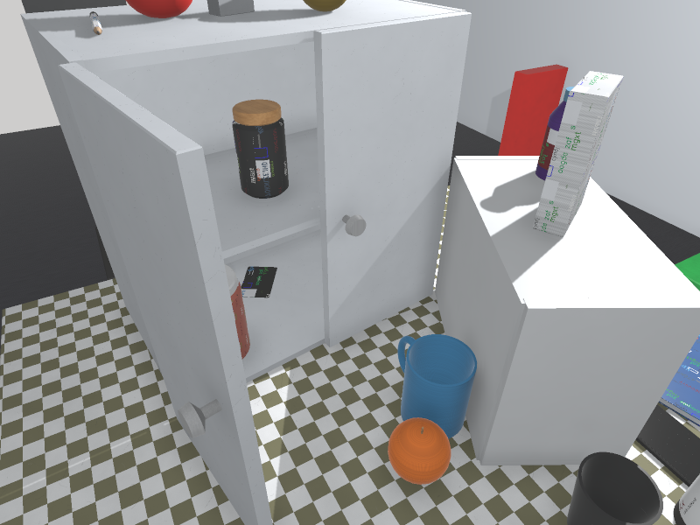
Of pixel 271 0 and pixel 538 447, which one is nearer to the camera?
pixel 538 447

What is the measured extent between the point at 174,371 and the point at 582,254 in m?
0.436

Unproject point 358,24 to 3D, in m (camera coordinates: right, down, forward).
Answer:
(0.009, -0.251, 0.502)

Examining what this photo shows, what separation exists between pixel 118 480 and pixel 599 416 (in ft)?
1.802

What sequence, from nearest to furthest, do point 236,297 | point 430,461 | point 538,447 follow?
point 430,461 < point 538,447 < point 236,297

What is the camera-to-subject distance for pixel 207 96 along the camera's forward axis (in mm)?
712

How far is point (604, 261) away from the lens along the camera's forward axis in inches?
19.03

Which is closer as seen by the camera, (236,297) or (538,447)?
(538,447)

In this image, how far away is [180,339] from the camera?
0.396 m

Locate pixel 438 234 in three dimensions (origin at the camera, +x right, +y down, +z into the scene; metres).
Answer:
(0.140, -0.043, 0.751)

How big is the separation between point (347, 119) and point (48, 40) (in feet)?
0.956

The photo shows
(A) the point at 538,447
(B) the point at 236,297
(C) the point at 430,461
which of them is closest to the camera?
(C) the point at 430,461

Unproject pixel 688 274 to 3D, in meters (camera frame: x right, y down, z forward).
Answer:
(1.182, 0.041, 1.664)

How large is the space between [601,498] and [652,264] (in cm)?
26.0

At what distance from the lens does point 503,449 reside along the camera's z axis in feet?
1.811

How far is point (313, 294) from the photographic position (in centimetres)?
81.3

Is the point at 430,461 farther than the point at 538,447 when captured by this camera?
No

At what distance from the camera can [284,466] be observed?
56.9cm

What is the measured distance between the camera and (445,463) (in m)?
0.527

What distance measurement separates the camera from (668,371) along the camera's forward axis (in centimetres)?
47.6

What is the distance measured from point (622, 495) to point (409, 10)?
59.9 cm

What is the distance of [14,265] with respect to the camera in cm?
244.5

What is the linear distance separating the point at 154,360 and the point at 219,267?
49.1 centimetres
